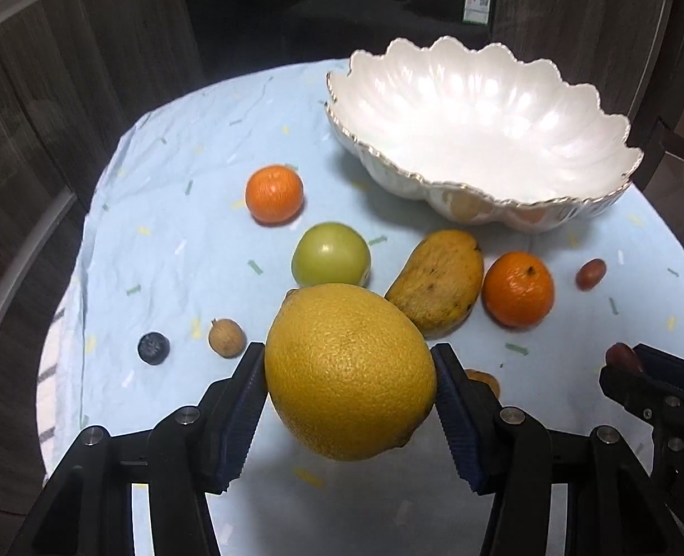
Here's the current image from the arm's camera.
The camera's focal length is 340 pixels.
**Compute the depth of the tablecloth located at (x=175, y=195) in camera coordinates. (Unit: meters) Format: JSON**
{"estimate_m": 0.287}

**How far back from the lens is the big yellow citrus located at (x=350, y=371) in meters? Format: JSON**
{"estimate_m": 0.093}

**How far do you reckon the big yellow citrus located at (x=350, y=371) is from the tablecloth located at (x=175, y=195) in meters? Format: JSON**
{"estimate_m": 0.271}

